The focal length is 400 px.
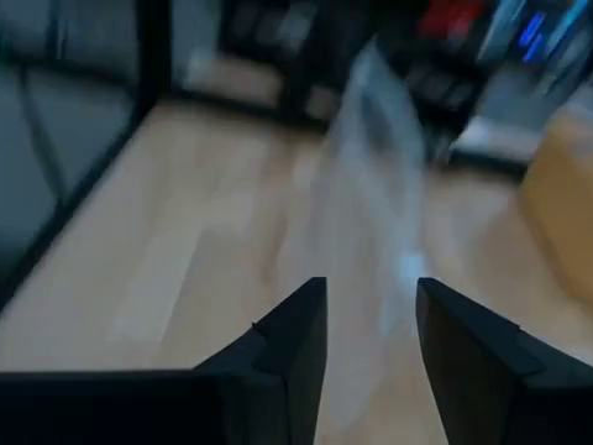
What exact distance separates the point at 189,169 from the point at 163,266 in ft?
0.514

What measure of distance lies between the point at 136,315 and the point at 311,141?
0.365 m

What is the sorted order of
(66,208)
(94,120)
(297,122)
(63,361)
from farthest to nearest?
(297,122)
(94,120)
(66,208)
(63,361)

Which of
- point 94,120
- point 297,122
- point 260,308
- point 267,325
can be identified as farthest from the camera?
point 297,122

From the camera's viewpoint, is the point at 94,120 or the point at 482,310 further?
the point at 94,120

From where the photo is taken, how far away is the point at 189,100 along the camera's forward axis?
600 mm

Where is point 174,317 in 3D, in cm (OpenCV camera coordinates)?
(-10.1, 7.9, 34.5)

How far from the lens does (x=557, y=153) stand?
50.3 cm

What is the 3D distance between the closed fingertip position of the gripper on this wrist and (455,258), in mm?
393

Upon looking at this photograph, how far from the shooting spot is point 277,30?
27.8 cm

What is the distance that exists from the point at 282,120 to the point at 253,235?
0.795ft

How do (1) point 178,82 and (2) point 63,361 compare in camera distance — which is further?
(1) point 178,82

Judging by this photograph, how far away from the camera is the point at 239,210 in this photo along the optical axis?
459 mm

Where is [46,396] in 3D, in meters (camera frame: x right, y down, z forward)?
(-0.022, 0.015, 0.037)

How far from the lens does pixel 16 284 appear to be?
1.120 ft

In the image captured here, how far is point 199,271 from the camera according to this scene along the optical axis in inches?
15.17

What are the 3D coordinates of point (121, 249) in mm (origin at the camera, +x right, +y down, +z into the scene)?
(-163, 25, 390)

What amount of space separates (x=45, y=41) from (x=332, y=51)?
55.8 centimetres

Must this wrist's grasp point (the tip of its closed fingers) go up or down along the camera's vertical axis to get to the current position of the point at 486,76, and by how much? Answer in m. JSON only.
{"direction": "up", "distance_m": 0.123}

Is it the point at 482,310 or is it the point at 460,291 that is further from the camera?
the point at 460,291

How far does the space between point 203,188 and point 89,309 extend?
188mm

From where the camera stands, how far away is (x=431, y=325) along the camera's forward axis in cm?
8.9

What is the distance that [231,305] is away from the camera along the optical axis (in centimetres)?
36.3

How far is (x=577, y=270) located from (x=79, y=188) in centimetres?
57.1

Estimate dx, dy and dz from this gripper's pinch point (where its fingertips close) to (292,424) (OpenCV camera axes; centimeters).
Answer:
(-2.1, 1.3, -4.5)

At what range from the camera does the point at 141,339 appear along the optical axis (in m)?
0.325

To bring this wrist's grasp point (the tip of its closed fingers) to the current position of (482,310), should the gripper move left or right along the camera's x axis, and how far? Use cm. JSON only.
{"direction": "right", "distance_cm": 1.7}
